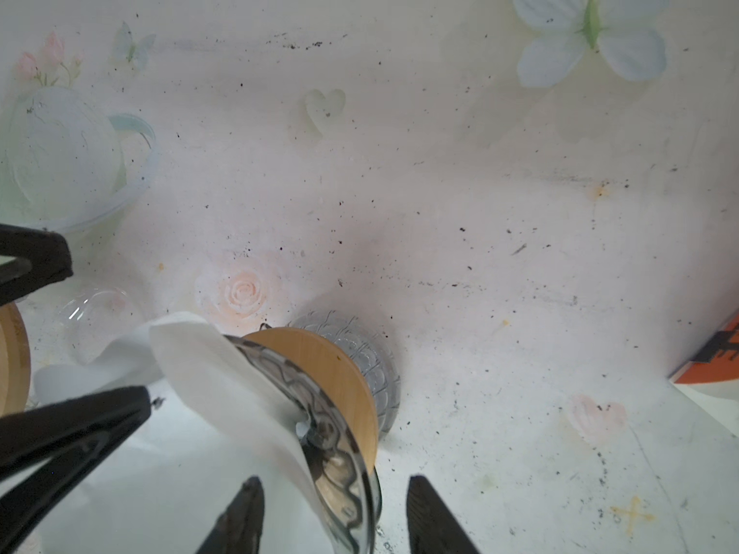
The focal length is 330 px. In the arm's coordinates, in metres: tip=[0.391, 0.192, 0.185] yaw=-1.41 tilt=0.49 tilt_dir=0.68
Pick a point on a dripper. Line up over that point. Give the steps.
Dripper: pixel (335, 454)
Where the gripper would land: (340, 475)
Offset right in the image ~ -0.002 m
Offset up in the image ~ 0.006 m
Image right, in the arm's axes = (cos(yaw), sin(yaw)) = (cos(-1.41), sin(-1.41)) = (0.160, -0.987)
Image up, in the arm's axes = (-sin(yaw), cos(yaw)) = (0.987, 0.160)
Move = offset right * image right + offset up * image up = -0.002 * (0.160, -0.987) + 0.006 * (0.987, 0.160) = (0.006, 0.003) m
Target = tip + move = (0.391, 0.192) + (0.006, 0.003) = (0.397, 0.195) m
Distance to move = sqrt(0.006**2 + 0.003**2) = 0.007 m
Lined up to begin with (within 0.02 m)? 0.007 < 0.02, so yes
